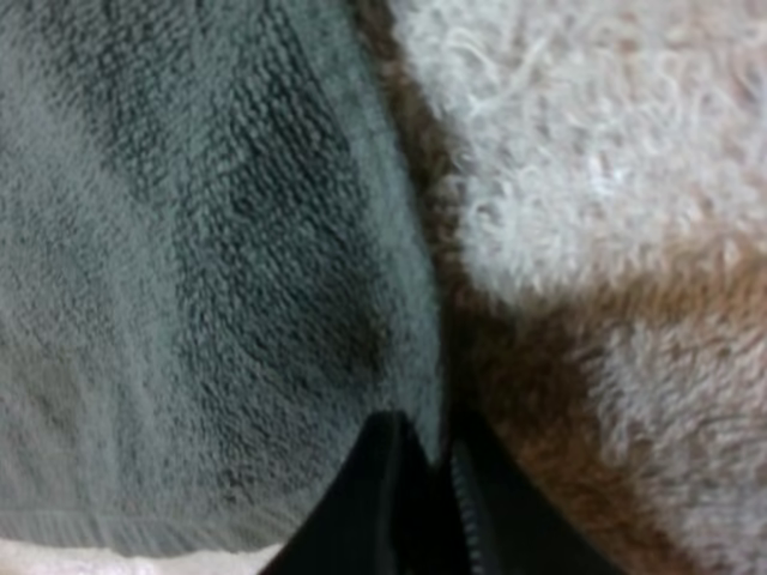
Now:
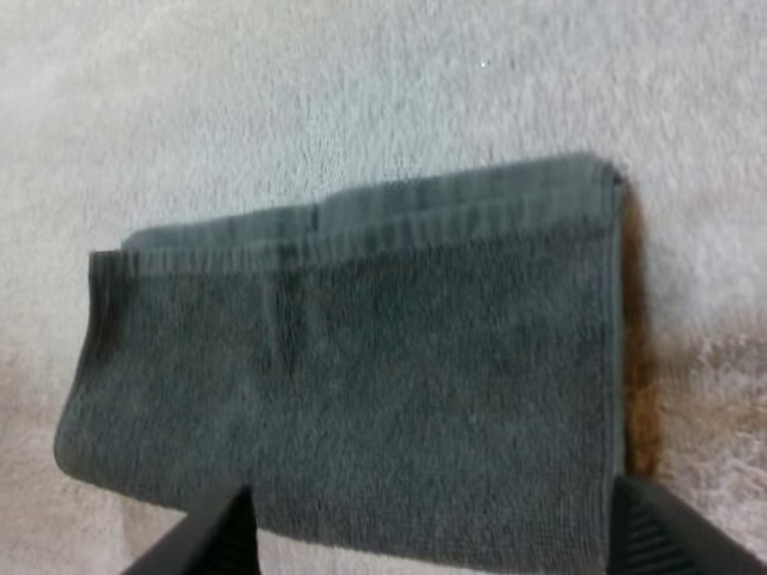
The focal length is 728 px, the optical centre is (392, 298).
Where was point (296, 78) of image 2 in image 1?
out of view
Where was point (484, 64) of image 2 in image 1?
out of view
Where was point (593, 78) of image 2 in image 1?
out of view
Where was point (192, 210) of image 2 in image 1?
out of view
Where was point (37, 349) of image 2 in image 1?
out of view
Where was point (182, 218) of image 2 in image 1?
out of view
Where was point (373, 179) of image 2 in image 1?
out of view
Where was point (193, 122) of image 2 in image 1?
out of view
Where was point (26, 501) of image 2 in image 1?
out of view
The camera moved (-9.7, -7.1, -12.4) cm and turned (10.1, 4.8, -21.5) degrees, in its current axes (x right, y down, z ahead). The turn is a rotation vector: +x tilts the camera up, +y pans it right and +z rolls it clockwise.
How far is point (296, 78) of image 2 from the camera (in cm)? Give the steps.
In image 1: out of view, so can't triangulate
Depth ≈ 34.2 cm
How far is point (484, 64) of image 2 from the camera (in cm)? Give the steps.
In image 1: out of view, so can't triangulate
Depth ≈ 28.2 cm
